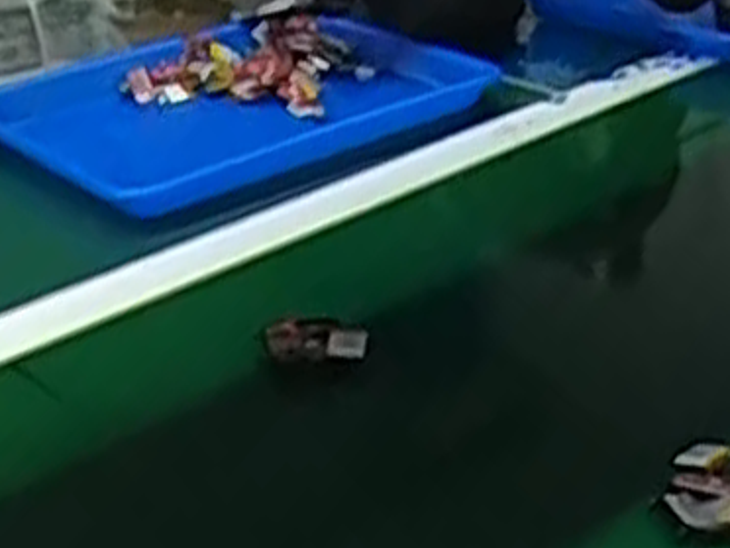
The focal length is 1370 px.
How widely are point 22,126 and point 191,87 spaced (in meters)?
0.155

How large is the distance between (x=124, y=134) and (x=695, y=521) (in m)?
0.547

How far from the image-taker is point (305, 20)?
1112 millimetres

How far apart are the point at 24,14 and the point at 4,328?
1.585 metres

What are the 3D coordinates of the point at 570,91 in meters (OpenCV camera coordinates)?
(0.154, -0.137, 1.020)

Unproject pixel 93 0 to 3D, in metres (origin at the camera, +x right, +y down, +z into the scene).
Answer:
(-0.463, -0.466, 2.370)

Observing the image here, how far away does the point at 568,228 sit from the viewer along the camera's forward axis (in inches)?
58.58

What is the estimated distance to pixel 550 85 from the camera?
104.6cm

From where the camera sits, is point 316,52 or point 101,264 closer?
point 101,264

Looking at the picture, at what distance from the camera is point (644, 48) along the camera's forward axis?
1.116 meters

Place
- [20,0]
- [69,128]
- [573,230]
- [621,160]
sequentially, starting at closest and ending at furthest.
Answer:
[69,128], [621,160], [573,230], [20,0]

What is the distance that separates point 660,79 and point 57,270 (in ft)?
1.670

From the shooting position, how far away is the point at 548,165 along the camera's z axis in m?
1.366

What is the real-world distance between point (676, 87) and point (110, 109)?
44.3 cm

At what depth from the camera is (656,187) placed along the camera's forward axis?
4.301 ft

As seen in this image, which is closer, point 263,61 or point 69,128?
point 69,128

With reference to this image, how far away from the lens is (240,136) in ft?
3.109

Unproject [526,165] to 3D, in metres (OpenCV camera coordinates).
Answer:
(0.165, -0.110, 1.392)

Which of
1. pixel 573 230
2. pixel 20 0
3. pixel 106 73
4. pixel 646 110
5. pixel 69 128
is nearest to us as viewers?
pixel 69 128

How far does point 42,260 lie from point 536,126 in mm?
376

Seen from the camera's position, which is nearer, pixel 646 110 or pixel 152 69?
pixel 152 69

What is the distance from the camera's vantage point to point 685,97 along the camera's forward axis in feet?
3.576

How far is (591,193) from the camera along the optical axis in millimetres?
1379
